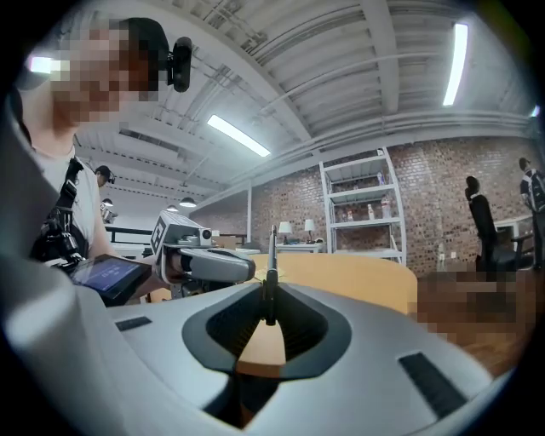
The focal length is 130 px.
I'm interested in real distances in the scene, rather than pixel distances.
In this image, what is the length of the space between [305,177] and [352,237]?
1499 millimetres

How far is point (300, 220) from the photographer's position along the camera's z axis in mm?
2562

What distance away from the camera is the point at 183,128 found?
1.91 m

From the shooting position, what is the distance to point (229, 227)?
4042mm

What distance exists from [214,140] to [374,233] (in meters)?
3.52

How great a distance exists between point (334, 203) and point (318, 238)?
0.69m

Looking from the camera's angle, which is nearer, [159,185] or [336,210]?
[336,210]

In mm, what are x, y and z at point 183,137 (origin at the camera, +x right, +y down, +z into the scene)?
(-1676, -1567, 1988)

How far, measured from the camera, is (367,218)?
1.82m

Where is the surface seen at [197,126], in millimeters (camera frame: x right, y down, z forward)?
(-1355, -1733, 1947)

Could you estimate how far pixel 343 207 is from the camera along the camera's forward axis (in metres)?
2.08

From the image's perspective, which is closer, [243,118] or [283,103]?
[283,103]

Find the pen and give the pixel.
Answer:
(271, 272)

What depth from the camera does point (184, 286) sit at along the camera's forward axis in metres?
0.15

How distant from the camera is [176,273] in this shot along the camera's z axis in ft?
0.50

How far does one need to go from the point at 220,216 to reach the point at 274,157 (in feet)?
9.52

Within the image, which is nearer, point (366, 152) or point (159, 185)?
point (366, 152)

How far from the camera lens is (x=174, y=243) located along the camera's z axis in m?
0.16
